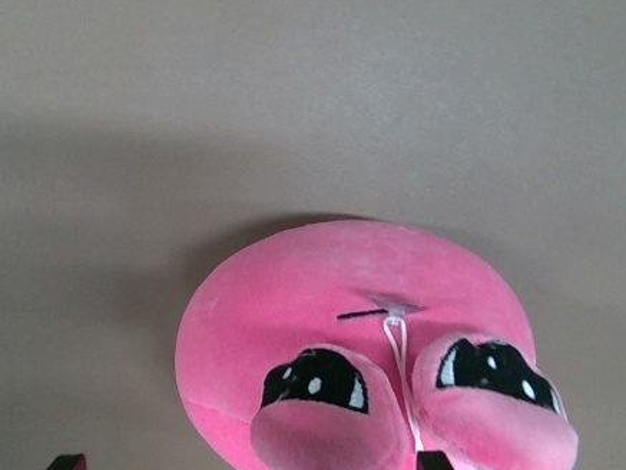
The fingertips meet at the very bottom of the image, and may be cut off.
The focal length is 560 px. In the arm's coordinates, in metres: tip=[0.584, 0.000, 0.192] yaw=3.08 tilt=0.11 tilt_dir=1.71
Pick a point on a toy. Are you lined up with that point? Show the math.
Toy: at (345, 346)
Where the gripper would land: (255, 420)
Error right in the image: about 0.034 m
Error up in the image: about 0.014 m
Image right, in the arm's axes = (cos(yaw), sin(yaw)) = (cos(3.08), sin(3.08)) = (-0.998, 0.062)
Image up, in the arm's axes = (-sin(yaw), cos(yaw)) = (-0.062, -0.998)
Move = error right * image right + error up * image up = 0.034 * (-0.998, 0.062) + 0.014 * (-0.062, -0.998) = (-0.035, -0.012) m
New position = tip + move = (0.584, 0.000) + (-0.035, -0.012) = (0.549, -0.012) m
Distance to move = sqrt((-0.035)^2 + (-0.012)^2) = 0.037 m
Lined up (within 0.02 m)? 0.037 >= 0.02, so no
